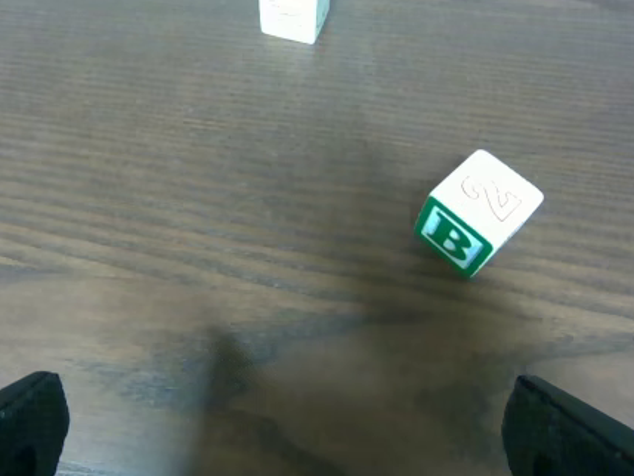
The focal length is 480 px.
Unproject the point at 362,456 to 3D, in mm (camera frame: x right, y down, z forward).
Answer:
(15, 74, 166)

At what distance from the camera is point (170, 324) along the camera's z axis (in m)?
0.18

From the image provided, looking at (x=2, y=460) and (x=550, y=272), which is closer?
(x=2, y=460)

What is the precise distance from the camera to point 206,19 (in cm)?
25.3

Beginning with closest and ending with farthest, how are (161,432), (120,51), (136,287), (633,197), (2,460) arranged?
1. (2,460)
2. (161,432)
3. (136,287)
4. (633,197)
5. (120,51)

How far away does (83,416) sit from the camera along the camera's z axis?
165 millimetres

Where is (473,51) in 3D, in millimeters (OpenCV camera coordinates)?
(80, -96, 251)

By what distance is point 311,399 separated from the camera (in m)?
0.17

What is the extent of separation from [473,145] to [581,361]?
0.328 ft

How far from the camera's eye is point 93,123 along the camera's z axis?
22.0cm

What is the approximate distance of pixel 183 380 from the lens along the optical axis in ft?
0.56

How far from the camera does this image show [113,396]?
0.552ft

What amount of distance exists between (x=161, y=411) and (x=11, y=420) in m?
0.10

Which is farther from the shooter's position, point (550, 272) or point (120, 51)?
point (120, 51)

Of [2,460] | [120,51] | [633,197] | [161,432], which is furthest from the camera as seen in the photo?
[120,51]

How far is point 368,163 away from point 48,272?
0.471 ft

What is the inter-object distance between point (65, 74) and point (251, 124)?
0.10 meters

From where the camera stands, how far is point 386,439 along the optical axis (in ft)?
0.55

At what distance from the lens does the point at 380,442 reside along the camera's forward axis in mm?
168

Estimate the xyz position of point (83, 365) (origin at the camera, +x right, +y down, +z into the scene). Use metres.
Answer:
(-0.087, 0.048, 0.172)

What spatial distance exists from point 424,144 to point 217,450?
0.508 feet

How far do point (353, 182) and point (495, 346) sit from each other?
8.7 cm

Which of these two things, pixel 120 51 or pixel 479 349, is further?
pixel 120 51
